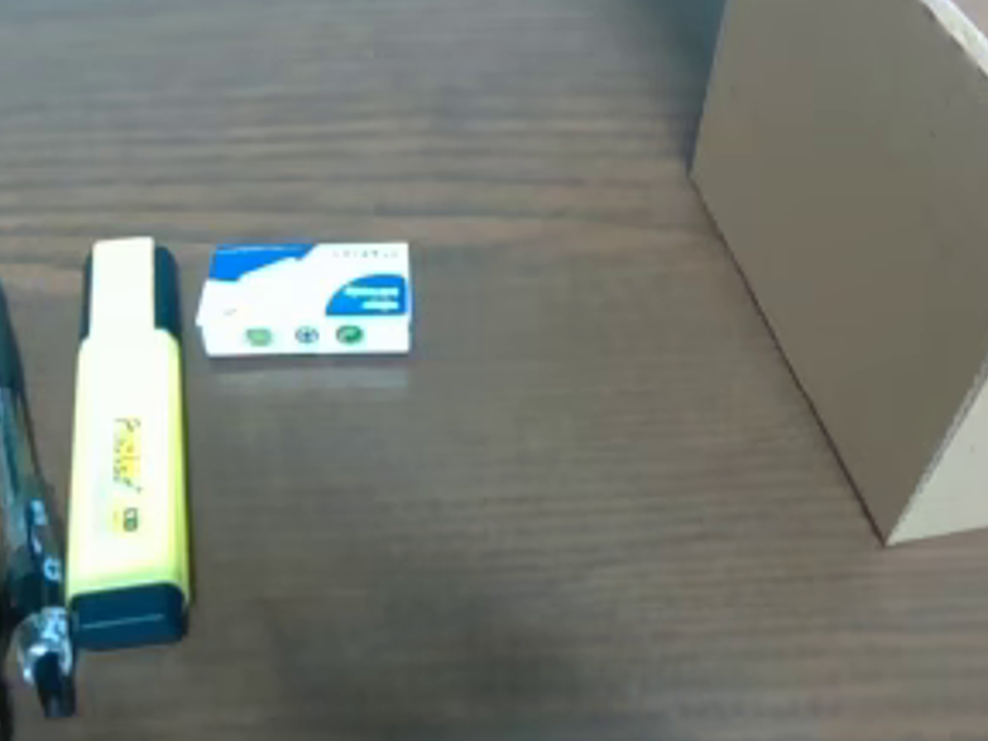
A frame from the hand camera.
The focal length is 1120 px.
1. The yellow highlighter located at (x=125, y=461) — how wide is it in reality? [centimetres]
For the yellow highlighter located at (x=125, y=461), the width is 2.5 centimetres.
2. Tell me the distance from the camera to the yellow highlighter located at (x=125, y=461). [centimetres]
Seen from the camera, the yellow highlighter located at (x=125, y=461) lies at a depth of 24.9 centimetres.
